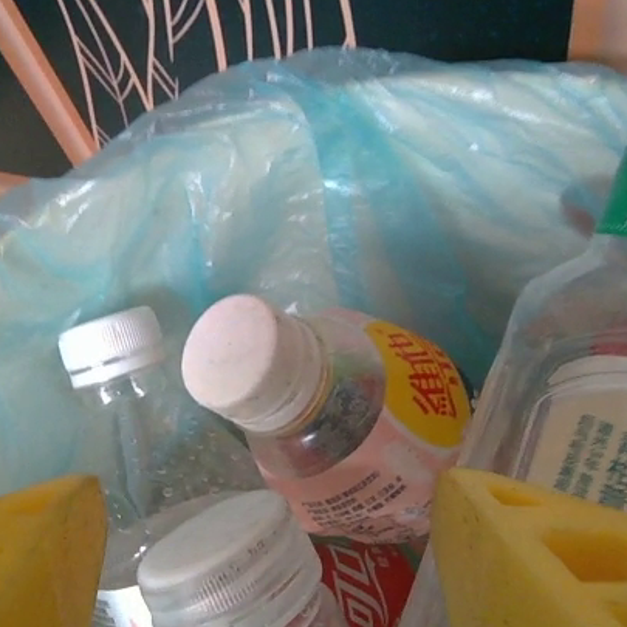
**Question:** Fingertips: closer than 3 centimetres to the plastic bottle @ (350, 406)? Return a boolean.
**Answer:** false

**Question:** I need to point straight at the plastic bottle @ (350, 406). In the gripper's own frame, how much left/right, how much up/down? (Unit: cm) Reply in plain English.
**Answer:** Aligning the claw with the plastic bottle @ (350, 406) in the gripper's own frame takes 2.3 centimetres to the right and 2.7 centimetres down.

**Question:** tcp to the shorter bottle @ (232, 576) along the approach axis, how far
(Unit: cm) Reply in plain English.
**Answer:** The shorter bottle @ (232, 576) lies ahead of the gripper tips, along the gripper axis, by 2.0 centimetres.

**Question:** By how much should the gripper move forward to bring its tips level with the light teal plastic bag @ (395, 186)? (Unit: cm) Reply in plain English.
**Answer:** In the gripper's forward direction, the gap from the tips to the light teal plastic bag @ (395, 186) measures 10.9 centimetres.

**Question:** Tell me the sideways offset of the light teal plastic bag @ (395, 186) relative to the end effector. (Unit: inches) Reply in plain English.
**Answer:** The TCP must translate sideways to align with the light teal plastic bag @ (395, 186), by 1.6 inches to the right.

